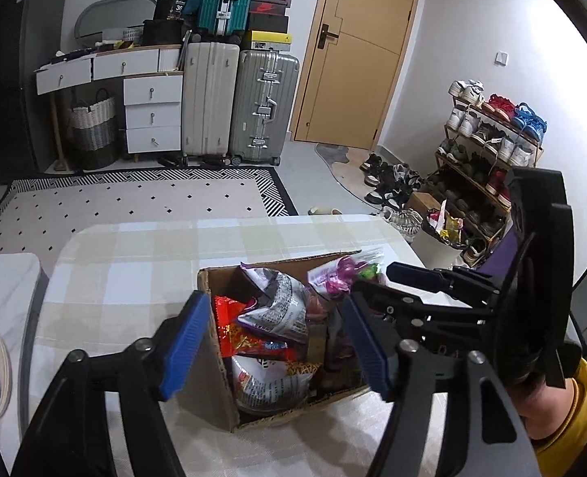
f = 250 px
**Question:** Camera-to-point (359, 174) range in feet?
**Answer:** 7.3

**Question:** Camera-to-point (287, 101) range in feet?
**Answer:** 5.1

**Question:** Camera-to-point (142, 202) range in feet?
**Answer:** 4.2

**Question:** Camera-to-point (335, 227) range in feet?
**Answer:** 2.0

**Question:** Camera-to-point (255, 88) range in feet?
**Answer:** 4.7

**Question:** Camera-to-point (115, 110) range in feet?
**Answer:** 4.3

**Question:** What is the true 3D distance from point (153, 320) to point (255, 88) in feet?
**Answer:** 5.2

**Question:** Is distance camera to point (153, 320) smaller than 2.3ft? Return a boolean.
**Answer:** true

